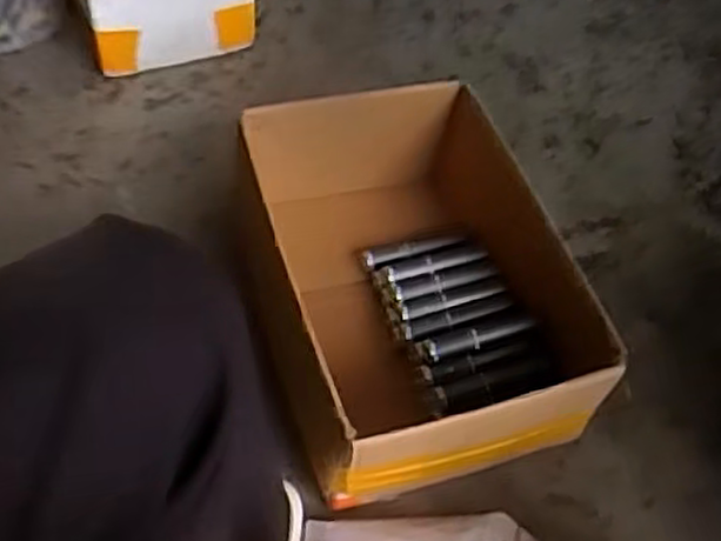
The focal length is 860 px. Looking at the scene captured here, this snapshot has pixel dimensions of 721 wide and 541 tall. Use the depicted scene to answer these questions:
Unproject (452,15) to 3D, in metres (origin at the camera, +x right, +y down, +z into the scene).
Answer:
(0.146, -0.406, 1.383)

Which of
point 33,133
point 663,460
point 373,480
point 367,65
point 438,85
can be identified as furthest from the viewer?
point 367,65

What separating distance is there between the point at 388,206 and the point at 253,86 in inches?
12.01

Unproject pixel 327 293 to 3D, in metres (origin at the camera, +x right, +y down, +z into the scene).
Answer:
(-0.039, 0.027, 1.008)

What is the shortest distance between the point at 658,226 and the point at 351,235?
40.8cm

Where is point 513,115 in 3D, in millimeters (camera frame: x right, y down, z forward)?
(219, -222, 1247)

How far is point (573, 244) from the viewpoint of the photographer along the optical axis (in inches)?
43.08

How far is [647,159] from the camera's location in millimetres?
1215

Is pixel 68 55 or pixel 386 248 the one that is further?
pixel 68 55

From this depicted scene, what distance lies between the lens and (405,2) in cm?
140.4

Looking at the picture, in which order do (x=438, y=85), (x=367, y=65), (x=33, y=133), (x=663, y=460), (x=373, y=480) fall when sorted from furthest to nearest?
(x=367, y=65) > (x=33, y=133) > (x=438, y=85) > (x=663, y=460) > (x=373, y=480)

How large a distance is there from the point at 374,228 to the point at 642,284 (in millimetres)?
336

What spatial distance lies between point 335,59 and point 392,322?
50.4 centimetres

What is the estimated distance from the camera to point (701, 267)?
1099mm

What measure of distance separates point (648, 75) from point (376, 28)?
421 mm

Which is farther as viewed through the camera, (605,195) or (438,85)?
(605,195)

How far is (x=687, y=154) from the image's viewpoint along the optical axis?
1226 millimetres

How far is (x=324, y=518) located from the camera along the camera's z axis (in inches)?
32.93

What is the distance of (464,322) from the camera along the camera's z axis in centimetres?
94.0

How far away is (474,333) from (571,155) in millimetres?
412

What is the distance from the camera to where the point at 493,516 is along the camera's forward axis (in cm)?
83.9

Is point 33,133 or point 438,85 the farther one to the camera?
point 33,133

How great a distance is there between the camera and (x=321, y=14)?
53.47 inches
